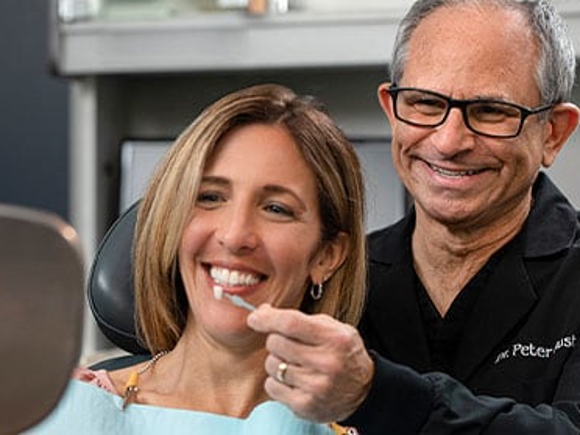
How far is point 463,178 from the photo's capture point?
1721 mm

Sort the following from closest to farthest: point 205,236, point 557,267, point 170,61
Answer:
point 205,236, point 557,267, point 170,61

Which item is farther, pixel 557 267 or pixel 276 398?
pixel 557 267

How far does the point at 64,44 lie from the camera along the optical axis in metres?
3.05

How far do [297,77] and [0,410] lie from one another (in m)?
2.63

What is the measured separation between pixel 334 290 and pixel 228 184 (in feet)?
0.61

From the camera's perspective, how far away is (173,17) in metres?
3.04

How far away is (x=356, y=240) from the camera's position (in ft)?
5.37

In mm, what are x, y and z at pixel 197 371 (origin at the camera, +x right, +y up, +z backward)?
(-99, -166, -1605)

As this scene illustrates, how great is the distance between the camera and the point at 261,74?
329 centimetres

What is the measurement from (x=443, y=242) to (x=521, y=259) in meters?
0.10

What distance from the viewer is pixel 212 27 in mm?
3019

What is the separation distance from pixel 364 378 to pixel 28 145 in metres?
2.80

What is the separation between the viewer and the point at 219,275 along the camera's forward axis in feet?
4.97

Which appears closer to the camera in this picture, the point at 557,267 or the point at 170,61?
the point at 557,267

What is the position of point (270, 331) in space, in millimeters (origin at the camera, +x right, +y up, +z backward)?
(-15, -89, -1170)

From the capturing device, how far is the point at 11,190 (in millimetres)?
3953

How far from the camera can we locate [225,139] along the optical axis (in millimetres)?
1579

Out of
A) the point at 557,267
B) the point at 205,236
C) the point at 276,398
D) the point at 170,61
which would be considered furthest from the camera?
the point at 170,61

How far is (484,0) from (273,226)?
43cm

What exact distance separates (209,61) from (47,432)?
161cm

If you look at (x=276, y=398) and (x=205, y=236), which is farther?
(x=205, y=236)

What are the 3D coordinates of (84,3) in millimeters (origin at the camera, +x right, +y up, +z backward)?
(-420, 438, -3055)
